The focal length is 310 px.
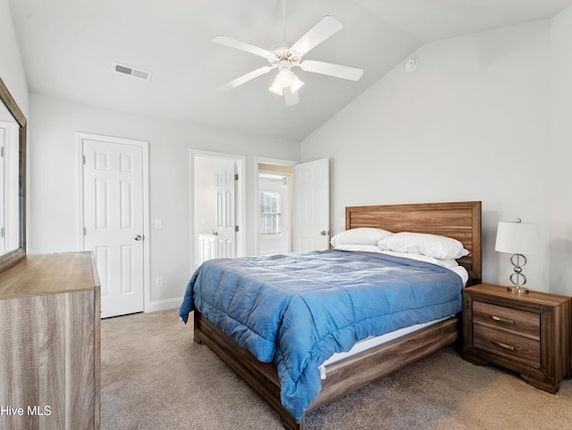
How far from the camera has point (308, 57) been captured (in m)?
3.32

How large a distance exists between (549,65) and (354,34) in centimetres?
171

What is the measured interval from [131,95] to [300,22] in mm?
1992

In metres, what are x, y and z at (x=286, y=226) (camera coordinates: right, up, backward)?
(-0.01, -0.27, -7.58)

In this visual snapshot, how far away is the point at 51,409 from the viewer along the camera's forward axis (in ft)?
3.33

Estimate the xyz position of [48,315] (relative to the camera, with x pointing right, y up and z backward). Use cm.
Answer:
(-79, -33, -101)

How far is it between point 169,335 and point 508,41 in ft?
14.0

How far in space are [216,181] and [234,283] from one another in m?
3.12

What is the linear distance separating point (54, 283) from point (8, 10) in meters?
2.30

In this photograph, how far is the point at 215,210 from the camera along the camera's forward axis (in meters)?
5.16

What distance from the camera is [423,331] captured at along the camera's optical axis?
2327 millimetres

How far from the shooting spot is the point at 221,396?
205cm

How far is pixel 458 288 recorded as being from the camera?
8.61 feet

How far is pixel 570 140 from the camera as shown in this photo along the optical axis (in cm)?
240

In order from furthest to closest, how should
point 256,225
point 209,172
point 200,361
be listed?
point 209,172
point 256,225
point 200,361

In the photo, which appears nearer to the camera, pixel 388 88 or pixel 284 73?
pixel 284 73

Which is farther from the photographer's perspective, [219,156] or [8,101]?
[219,156]

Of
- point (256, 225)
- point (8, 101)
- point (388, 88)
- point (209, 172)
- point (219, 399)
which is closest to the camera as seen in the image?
point (8, 101)

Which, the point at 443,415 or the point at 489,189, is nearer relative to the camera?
the point at 443,415

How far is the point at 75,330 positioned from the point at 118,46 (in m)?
2.70

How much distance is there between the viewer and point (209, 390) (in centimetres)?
212

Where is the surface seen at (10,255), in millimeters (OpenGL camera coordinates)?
(-1474, -215, -1616)

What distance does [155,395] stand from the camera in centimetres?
206
